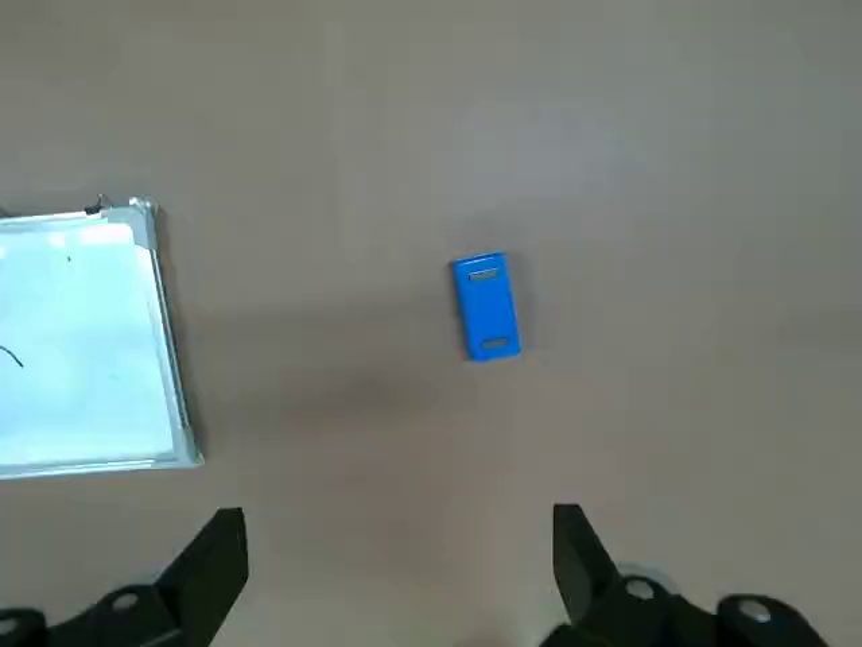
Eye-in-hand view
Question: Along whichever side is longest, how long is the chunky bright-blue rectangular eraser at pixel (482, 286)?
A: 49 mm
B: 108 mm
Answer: B

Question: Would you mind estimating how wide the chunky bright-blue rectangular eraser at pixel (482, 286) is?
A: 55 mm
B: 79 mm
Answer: A

